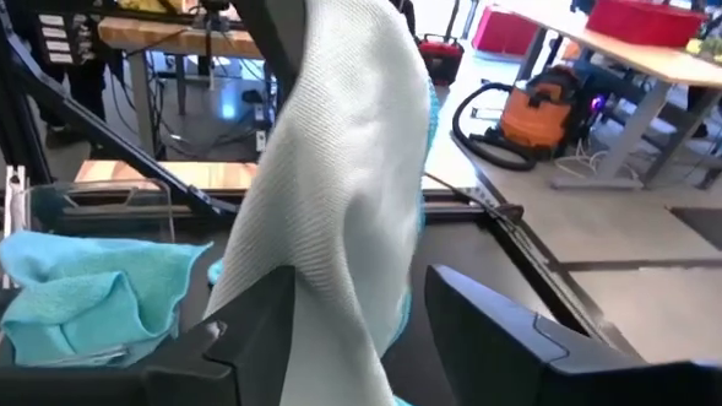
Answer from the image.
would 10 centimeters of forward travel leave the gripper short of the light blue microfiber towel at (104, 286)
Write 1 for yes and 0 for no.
1
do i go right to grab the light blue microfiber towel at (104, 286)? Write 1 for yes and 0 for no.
0
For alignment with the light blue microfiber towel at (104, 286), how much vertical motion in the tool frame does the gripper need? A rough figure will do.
15 centimeters down relative to the gripper axis.
